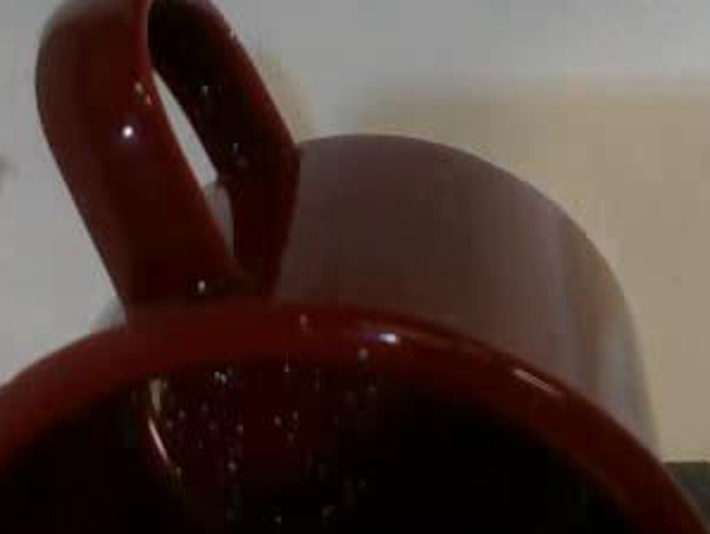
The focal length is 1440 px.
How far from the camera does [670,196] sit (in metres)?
0.302

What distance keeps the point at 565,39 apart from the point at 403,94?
3.7cm

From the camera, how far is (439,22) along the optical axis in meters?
0.309

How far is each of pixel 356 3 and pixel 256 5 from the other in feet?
0.074

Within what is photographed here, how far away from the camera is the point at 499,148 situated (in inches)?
12.22

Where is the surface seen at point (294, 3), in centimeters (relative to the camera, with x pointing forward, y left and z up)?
(31.6, 1.3, 5.8)

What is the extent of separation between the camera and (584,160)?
1.003 feet

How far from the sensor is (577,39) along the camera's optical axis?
302 mm

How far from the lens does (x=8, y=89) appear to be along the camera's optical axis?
1.101 feet

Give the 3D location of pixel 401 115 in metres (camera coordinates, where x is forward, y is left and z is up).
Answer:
(0.314, -0.010, 0.033)

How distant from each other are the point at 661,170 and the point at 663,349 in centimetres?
3.9

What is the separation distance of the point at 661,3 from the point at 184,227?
0.184 meters

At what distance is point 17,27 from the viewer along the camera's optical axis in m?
0.333

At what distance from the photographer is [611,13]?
299 mm

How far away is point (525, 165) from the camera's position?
309 mm

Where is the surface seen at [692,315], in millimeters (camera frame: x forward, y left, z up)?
(305, -72, -10)
